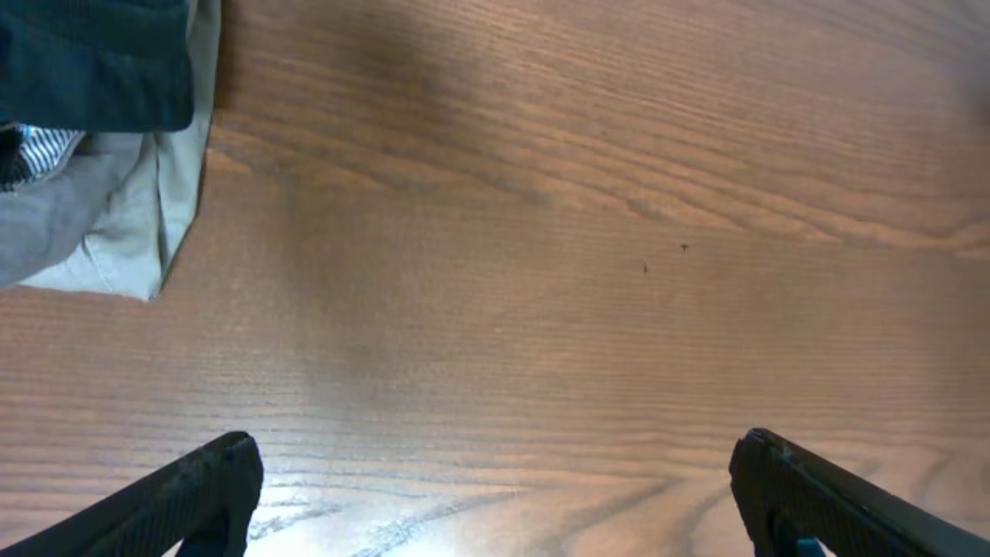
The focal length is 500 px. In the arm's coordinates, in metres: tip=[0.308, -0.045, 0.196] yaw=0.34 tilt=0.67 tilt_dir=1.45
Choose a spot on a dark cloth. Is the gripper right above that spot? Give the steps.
Dark cloth: pixel (95, 56)
Going straight down, the gripper lands at: (377, 382)
Error right in the picture: about -0.118 m
Error up in the picture: about 0.126 m
Picture right, in the arm's axes = (cos(yaw), sin(yaw)) = (cos(0.34), sin(0.34)) = (0.943, 0.333)
Picture up, in the arm's axes = (-sin(yaw), cos(yaw)) = (-0.333, 0.943)
Move = error right * picture right + error up * picture up = -0.118 * (0.943, 0.333) + 0.126 * (-0.333, 0.943) = (-0.153, 0.080) m
Goal = tip + move = (0.308, -0.045) + (-0.153, 0.080) = (0.155, 0.035) m
Length of the move = sqrt((-0.153)^2 + 0.080^2) = 0.173 m
Lined up (within 0.02 m)? 0.173 >= 0.02, so no
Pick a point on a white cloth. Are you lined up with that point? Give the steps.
White cloth: pixel (118, 263)
Going straight down, the gripper lands at: (377, 382)
Error right in the picture: about -0.123 m
Error up in the picture: about 0.057 m
Picture right, in the arm's axes = (cos(yaw), sin(yaw)) = (cos(0.34), sin(0.34)) = (0.943, 0.333)
Picture up, in the arm's axes = (-sin(yaw), cos(yaw)) = (-0.333, 0.943)
Move = error right * picture right + error up * picture up = -0.123 * (0.943, 0.333) + 0.057 * (-0.333, 0.943) = (-0.135, 0.013) m
Goal = tip + move = (0.308, -0.045) + (-0.135, 0.013) = (0.173, -0.032) m
Length of the move = sqrt((-0.135)^2 + 0.013^2) = 0.136 m
Lined up (within 0.02 m)? 0.136 >= 0.02, so no
